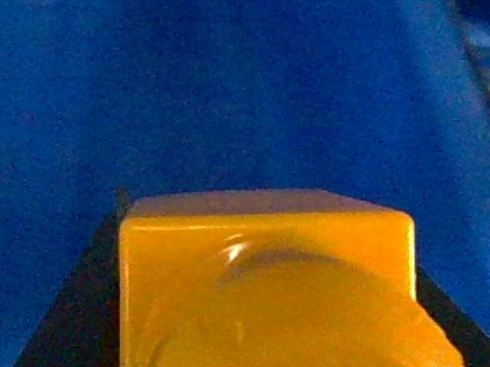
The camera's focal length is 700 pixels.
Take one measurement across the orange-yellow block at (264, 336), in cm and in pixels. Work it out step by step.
Real size ≈ 3.1 cm
Endpoints: (120, 336), (446, 336)
Apparent size = 446 - 120 = 326 px
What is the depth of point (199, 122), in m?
0.429
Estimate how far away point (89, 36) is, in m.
0.458
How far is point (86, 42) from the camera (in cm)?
45.4
